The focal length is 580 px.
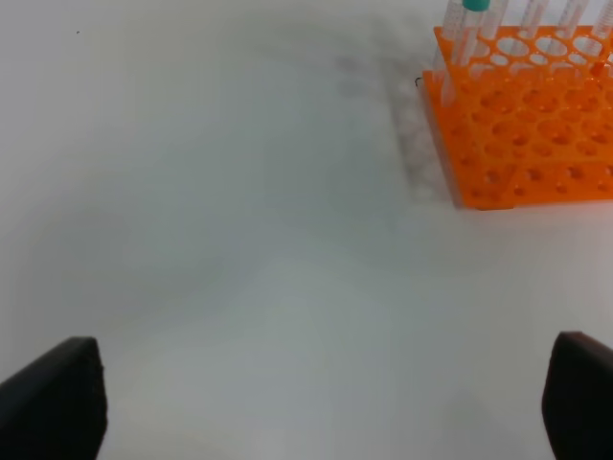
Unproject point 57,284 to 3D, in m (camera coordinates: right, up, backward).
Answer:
(-0.177, -0.036, -0.411)

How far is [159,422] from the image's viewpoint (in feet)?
1.17

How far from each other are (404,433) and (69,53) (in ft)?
1.53

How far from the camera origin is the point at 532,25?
21.16 inches

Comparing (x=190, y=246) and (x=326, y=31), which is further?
(x=326, y=31)

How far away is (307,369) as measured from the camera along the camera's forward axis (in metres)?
0.38

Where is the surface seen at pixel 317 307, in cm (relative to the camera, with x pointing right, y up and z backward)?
(0.5, -5.3, -41.2)

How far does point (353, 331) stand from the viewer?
15.84 inches

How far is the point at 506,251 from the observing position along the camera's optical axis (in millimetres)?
454

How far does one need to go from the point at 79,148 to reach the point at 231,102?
0.14 meters

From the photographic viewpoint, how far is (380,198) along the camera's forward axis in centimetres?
48.0

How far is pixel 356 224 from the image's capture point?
0.46m

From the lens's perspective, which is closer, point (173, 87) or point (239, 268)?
point (239, 268)

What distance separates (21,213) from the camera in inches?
17.62

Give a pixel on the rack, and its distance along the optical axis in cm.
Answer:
[526,114], 49.5 cm

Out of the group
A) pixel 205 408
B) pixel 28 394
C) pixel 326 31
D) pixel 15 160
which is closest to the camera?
pixel 28 394

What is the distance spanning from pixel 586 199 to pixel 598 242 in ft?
0.13

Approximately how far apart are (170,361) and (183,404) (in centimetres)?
3.1
